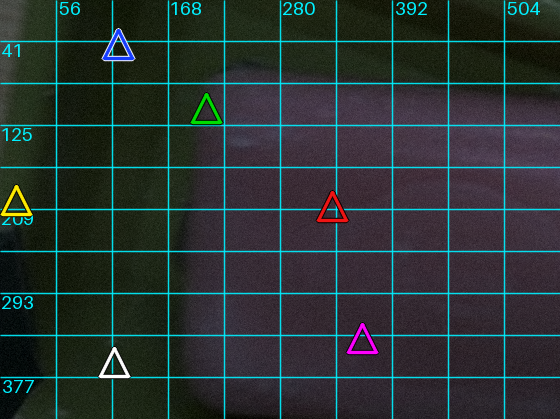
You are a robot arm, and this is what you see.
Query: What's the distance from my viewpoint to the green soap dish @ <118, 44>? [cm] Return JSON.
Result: {"value_cm": 11}
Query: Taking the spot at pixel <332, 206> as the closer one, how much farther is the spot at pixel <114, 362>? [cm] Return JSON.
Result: {"value_cm": 4}
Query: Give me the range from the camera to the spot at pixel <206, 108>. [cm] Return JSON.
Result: {"value_cm": 8}
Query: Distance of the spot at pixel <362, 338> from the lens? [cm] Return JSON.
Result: {"value_cm": 9}
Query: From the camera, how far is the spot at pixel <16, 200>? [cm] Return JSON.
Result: {"value_cm": 10}
